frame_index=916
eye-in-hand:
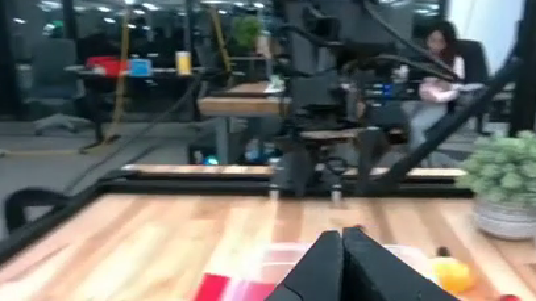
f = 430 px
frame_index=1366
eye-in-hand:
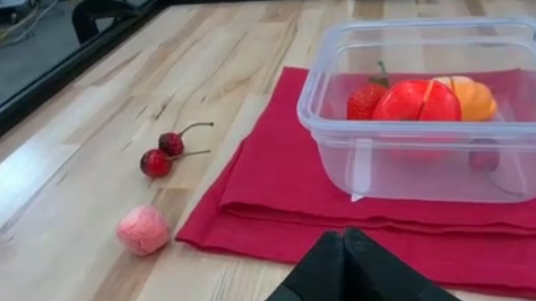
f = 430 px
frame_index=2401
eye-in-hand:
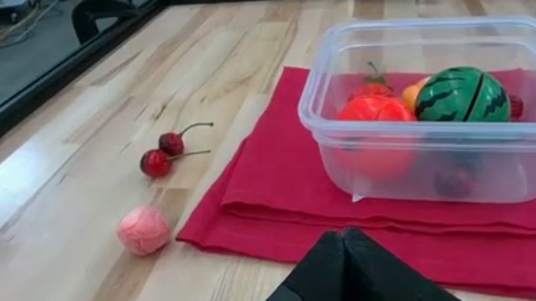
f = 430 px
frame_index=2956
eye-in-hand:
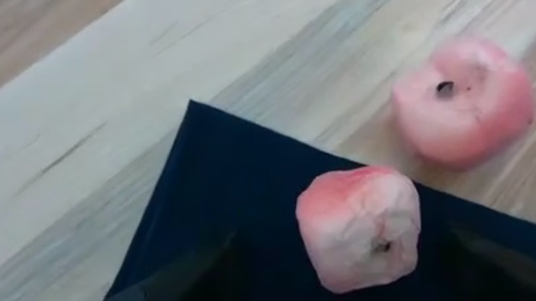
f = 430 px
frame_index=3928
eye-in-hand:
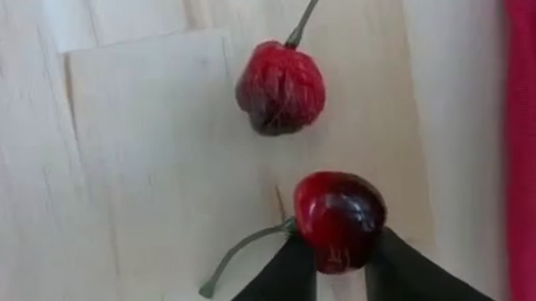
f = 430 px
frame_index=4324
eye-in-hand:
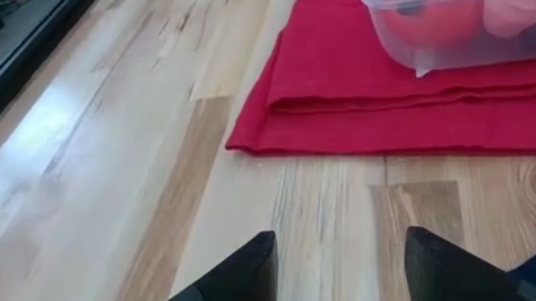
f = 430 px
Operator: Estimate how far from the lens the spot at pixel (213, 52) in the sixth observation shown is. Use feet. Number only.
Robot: 1
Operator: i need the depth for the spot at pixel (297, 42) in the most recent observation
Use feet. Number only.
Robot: 1
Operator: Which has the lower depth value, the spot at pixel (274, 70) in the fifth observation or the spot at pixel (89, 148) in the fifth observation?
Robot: spot at pixel (274, 70) in the fifth observation
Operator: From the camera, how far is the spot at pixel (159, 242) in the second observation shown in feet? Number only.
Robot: 1
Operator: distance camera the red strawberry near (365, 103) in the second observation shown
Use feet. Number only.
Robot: 1
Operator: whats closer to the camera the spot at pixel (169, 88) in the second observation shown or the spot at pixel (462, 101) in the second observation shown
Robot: spot at pixel (462, 101) in the second observation shown
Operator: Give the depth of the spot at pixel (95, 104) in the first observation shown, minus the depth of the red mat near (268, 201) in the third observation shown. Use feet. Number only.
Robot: 15
